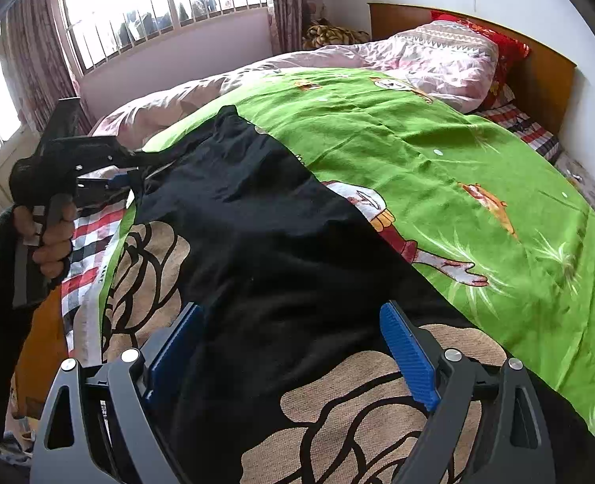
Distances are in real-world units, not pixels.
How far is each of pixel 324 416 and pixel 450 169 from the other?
0.702 ft

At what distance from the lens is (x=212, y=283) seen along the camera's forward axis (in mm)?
129

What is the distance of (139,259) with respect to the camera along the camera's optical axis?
146mm

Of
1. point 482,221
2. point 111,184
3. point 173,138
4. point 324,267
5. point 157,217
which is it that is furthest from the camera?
point 173,138

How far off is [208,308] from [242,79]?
65.2 cm

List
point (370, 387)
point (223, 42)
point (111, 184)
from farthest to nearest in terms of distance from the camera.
point (223, 42) → point (111, 184) → point (370, 387)

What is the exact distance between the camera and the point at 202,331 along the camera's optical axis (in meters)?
0.105

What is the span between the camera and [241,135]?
0.693ft

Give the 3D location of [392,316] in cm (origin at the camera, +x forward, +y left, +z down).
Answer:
(9.7, -4.1, 3.2)

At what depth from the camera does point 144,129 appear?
52.6cm

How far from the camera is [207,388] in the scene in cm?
9.4

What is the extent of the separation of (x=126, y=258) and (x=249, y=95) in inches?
10.66

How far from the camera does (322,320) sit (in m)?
0.110

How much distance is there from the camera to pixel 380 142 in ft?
0.669

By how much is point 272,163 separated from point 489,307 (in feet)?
0.573

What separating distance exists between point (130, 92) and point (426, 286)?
2.003 metres

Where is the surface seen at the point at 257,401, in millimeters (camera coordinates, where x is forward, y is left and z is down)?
(90, 17, 69)

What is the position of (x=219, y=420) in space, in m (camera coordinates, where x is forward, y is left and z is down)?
(0.083, 0.034, 0.079)

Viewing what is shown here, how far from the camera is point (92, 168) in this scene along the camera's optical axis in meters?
0.169

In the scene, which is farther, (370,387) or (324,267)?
(324,267)

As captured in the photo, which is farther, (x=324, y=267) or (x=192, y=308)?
(x=324, y=267)

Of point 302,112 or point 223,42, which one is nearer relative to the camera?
point 302,112

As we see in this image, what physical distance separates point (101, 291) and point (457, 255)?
258 mm
